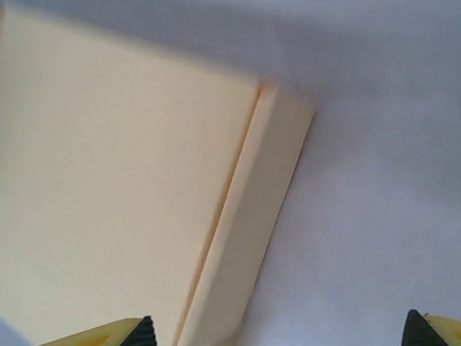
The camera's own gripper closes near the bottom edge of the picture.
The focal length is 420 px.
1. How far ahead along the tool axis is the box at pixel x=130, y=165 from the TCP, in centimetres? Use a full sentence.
Looking down the gripper's axis, the fingertips are behind the box at pixel x=130, y=165 by 7.4 cm.
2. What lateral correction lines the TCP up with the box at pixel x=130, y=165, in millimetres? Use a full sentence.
Relative to the jaws, the side-to-side position of the box at pixel x=130, y=165 is 55 mm to the left.
